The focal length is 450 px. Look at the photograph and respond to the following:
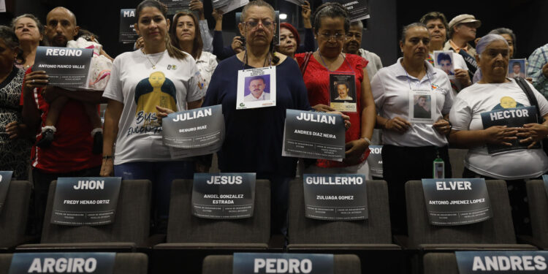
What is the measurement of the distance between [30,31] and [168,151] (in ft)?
4.91

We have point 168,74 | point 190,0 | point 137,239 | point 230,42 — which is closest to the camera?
point 137,239

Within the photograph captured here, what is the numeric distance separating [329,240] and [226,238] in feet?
1.35

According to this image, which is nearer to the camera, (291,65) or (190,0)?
(291,65)

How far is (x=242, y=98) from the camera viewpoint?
1.98 meters

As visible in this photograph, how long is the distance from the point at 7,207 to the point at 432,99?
206 centimetres

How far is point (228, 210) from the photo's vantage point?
1849 mm

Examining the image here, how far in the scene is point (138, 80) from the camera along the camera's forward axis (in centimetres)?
214

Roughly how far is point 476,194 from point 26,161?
7.87 ft

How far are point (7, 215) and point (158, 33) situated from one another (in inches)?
41.8

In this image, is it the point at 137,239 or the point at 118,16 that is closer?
the point at 137,239

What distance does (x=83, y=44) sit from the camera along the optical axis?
2.78 meters

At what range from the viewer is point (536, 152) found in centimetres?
225

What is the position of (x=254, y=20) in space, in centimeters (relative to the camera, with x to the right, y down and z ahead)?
(-9, -54, 211)

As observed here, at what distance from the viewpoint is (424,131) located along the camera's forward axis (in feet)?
7.69

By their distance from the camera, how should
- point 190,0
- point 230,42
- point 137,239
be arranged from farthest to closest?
point 230,42, point 190,0, point 137,239

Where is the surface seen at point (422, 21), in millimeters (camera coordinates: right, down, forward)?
(1184, -920, 3615)

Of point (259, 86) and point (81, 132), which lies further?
point (81, 132)

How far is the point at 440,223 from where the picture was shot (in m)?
1.81

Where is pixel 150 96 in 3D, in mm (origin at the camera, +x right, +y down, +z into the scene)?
(-578, -191, 2119)

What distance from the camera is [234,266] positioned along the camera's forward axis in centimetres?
139

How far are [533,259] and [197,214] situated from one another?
1206 millimetres

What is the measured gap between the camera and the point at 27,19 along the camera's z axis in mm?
2877
